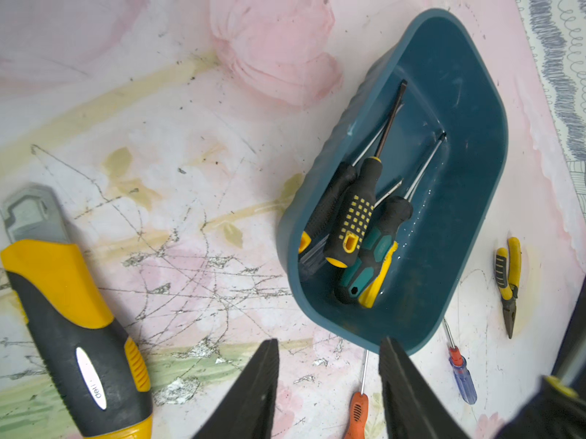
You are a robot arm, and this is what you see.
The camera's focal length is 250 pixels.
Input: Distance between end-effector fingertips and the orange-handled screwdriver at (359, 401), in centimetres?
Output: 20.5
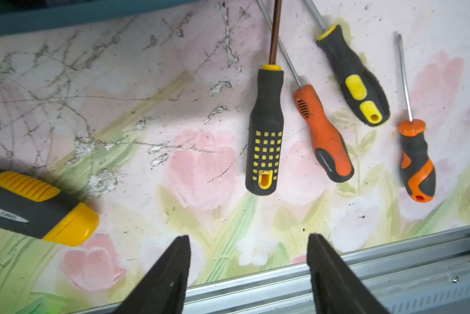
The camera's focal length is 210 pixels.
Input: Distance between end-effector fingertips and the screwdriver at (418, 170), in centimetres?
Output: 18.2
